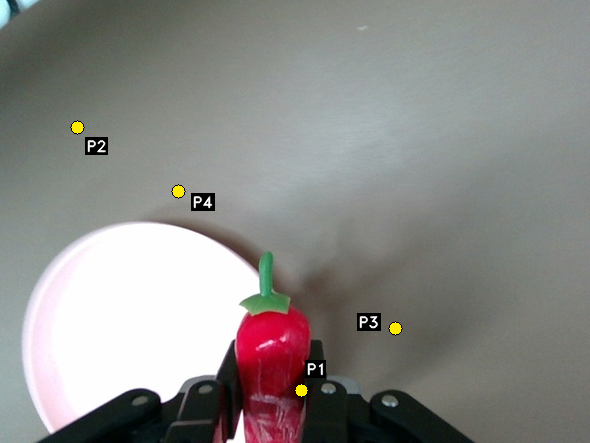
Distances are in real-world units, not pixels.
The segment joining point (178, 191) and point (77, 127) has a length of 9.1 centimeters.
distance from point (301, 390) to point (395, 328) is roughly 12.8 centimeters
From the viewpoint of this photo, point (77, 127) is 26.1 centimeters away.
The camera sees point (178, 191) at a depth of 25.3 centimeters.
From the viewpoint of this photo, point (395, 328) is 24.2 centimeters away.
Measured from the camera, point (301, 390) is 13.2 centimeters away.
